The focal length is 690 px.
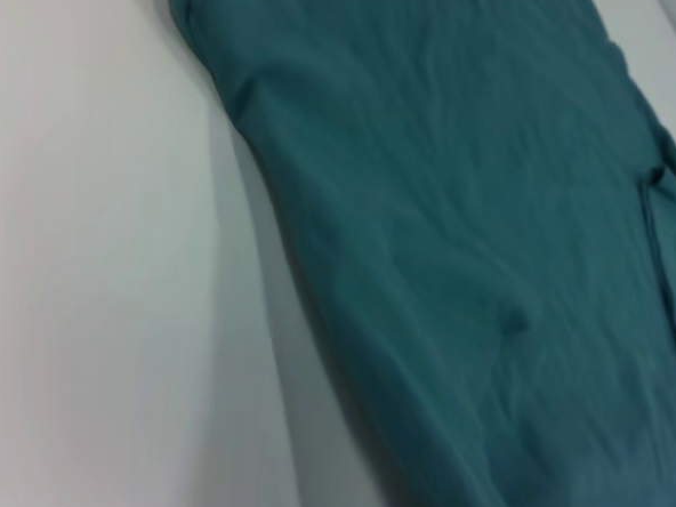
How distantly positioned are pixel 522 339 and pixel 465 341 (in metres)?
0.042

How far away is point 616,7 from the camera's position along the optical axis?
2.621 ft

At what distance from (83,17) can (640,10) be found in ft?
2.714

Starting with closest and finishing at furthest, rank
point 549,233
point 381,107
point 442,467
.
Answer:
point 442,467 → point 381,107 → point 549,233

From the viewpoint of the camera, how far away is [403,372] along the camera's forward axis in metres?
0.250

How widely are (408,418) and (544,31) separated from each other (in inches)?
16.81

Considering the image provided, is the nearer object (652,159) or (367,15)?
(367,15)

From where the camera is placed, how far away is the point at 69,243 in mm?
196

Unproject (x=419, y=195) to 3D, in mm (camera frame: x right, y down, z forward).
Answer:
(38, -27, 322)

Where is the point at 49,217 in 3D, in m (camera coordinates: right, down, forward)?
(-0.081, -0.010, 0.196)

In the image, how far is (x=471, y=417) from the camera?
0.269 m

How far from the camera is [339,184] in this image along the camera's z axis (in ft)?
0.927

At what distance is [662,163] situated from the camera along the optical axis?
60.1 cm

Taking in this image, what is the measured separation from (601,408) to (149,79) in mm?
253

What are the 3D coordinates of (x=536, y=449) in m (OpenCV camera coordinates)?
(0.082, 0.081, 0.290)

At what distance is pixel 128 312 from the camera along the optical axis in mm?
200

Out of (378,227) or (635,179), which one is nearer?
(378,227)

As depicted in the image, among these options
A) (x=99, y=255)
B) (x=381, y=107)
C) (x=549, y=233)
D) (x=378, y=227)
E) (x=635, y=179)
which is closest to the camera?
(x=99, y=255)

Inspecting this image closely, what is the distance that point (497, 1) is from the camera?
0.523 meters

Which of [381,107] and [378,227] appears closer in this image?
[378,227]

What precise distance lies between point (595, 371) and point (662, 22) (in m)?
0.780

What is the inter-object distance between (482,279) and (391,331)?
7.6 centimetres

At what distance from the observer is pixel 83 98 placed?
0.729ft
